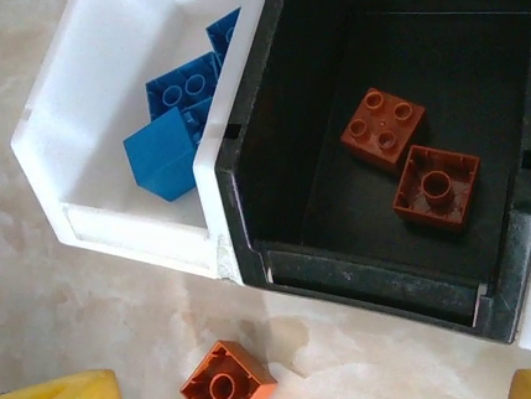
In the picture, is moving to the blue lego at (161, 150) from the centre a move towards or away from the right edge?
away from
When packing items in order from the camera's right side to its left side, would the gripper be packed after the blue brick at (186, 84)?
no
